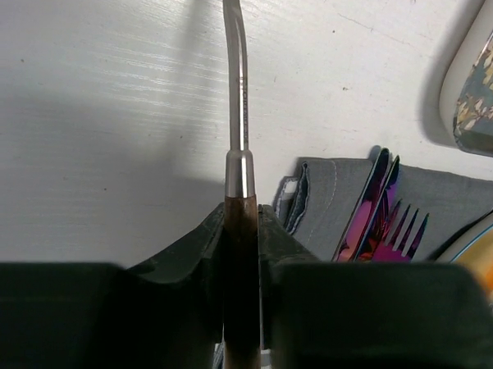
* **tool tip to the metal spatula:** 4.1 cm
